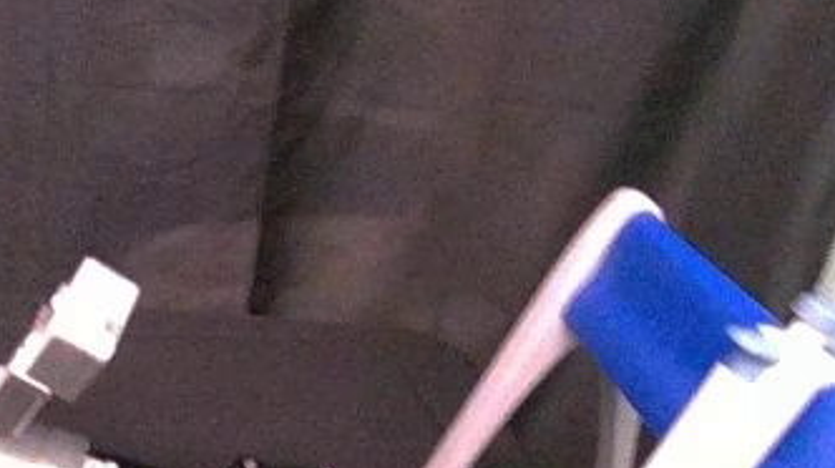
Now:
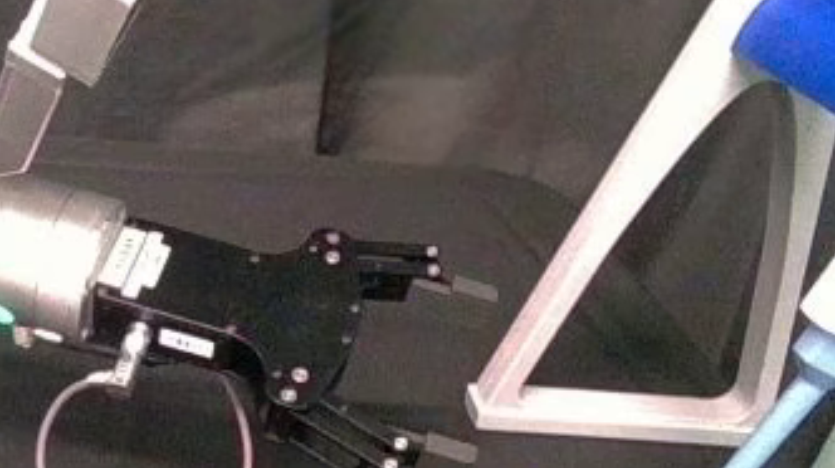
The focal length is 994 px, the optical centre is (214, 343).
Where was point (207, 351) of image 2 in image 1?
out of view
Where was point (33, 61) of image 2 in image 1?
[30, 382]
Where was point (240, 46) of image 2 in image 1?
[185, 225]
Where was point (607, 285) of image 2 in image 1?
[492, 455]
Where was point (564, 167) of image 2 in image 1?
[466, 323]
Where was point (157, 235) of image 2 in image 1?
[113, 465]
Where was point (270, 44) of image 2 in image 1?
[211, 223]
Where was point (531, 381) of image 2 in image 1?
out of view
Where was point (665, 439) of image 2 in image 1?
out of view
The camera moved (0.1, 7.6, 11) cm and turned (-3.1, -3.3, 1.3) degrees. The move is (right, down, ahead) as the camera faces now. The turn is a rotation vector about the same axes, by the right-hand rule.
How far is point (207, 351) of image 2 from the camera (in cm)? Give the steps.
Same point in image 1: out of view, so can't triangulate
Estimated depth: about 37.0 cm
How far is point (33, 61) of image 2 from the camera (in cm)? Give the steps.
Same point in image 1: (30, 382)
Lens distortion: small
Without the rotation = (30, 382) rotated by (3.1, 3.3, -1.3) degrees = (89, 332)
Parallax in y = 332 - 61 = 271 px
Pixels from centre = 332 - 343 = -11 px
Depth = (focal length * move down - pixels from centre * move ahead) / parallax = (994 * 7.6 - (-11) * 11) / 271 = (7554.4 - (-121)) / 271 = 7675.4 / 271 = 28.3 cm
